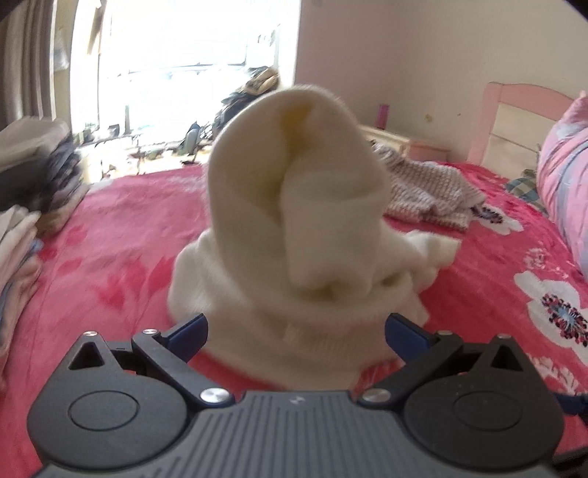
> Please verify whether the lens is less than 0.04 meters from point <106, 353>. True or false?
false
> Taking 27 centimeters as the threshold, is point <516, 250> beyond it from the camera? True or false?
true
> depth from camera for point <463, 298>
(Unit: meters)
0.308 meters
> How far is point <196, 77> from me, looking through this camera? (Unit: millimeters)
2488 millimeters
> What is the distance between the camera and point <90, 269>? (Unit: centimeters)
30.1 centimeters
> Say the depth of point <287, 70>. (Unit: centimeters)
151.4 centimeters
